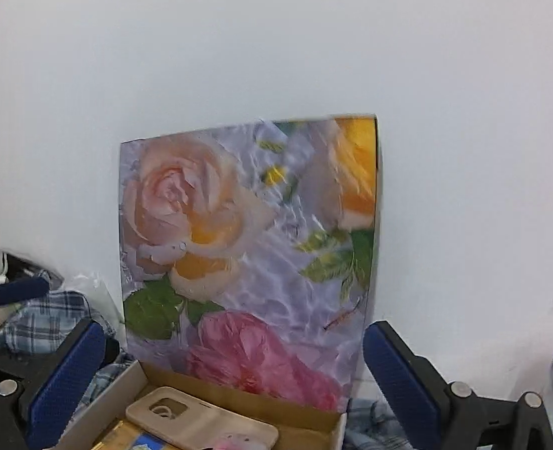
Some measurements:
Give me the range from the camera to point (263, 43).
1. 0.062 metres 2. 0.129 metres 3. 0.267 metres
3. 0.267 metres

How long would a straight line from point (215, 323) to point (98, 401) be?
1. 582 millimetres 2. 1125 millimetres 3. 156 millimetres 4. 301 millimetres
3. 156 millimetres

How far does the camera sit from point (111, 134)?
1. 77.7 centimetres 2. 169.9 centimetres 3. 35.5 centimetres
3. 35.5 centimetres

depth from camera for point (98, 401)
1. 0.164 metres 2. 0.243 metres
2. 0.243 metres

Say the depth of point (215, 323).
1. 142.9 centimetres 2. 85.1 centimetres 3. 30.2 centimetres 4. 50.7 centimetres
3. 30.2 centimetres

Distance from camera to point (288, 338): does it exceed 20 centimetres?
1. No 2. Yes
2. Yes

